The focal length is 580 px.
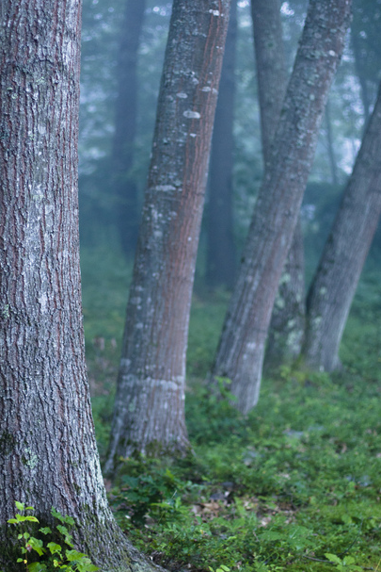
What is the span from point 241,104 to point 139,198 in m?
5.95

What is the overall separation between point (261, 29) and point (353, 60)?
39.4 feet

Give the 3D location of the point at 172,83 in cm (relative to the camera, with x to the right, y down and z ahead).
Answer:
(-16, -180, 518)

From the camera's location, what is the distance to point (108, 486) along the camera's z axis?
4.81m

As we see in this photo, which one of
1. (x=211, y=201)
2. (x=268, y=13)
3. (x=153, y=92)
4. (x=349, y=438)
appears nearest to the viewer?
(x=349, y=438)

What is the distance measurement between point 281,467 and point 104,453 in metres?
1.56

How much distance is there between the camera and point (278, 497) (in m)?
4.64

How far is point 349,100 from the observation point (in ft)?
74.6

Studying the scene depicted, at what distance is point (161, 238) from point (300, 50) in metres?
3.02

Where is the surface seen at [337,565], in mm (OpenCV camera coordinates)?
(911, 1740, 3689)

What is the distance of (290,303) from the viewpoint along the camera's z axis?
8.60m

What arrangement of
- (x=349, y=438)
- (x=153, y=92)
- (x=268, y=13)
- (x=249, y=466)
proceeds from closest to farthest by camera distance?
1. (x=249, y=466)
2. (x=349, y=438)
3. (x=268, y=13)
4. (x=153, y=92)

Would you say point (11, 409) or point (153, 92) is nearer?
point (11, 409)

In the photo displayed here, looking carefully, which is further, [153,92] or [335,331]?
[153,92]

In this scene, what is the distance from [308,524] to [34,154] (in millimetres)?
3072

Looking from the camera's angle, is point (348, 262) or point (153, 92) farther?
point (153, 92)

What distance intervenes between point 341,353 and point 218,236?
7642mm

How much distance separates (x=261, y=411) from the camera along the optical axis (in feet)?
21.1

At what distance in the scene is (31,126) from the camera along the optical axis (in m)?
2.86

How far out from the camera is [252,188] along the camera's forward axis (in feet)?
59.4

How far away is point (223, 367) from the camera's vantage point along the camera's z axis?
22.1ft

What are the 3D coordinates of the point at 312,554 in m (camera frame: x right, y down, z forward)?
(0.78, 1.72, 3.79)

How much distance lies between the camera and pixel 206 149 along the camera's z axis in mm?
5352
